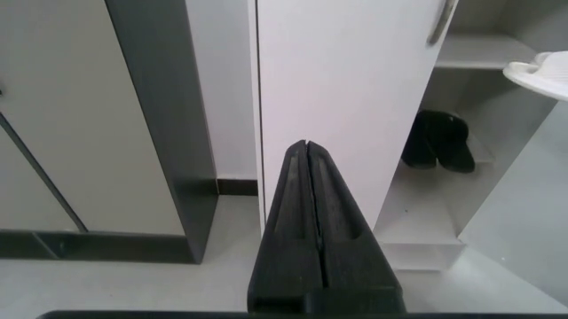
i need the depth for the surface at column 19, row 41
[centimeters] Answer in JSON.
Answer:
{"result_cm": 38.7}
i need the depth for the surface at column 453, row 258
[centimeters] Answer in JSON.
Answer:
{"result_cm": 72.8}
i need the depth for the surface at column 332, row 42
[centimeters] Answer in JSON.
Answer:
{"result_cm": 37.2}
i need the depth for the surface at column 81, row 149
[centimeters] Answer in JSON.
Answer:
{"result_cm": 50.6}
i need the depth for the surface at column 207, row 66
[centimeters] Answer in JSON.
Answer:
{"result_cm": 66.6}
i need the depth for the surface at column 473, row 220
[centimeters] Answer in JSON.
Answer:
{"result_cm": 62.0}
